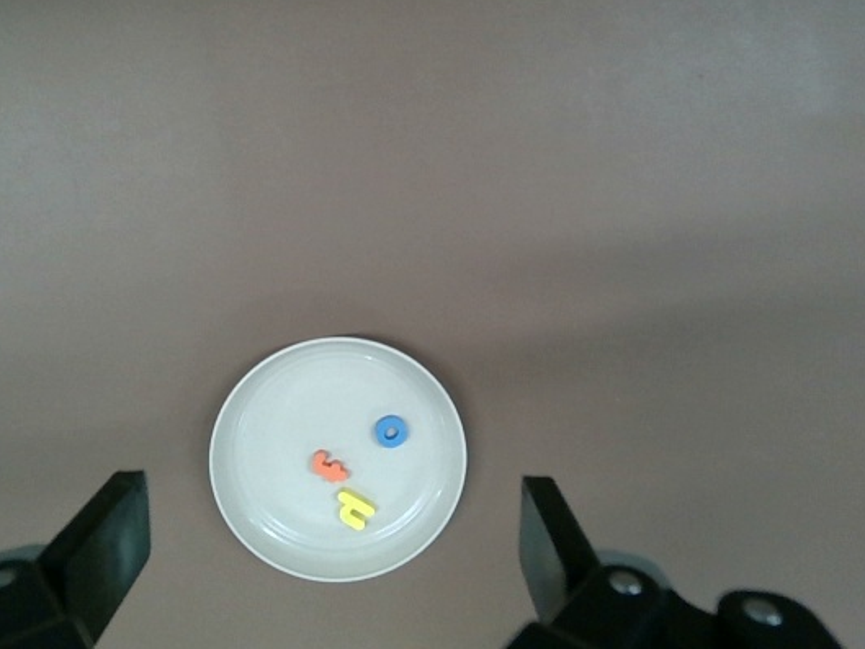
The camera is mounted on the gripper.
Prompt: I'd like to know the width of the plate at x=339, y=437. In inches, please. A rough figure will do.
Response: 8 inches

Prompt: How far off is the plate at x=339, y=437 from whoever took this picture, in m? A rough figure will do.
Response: 0.51 meters

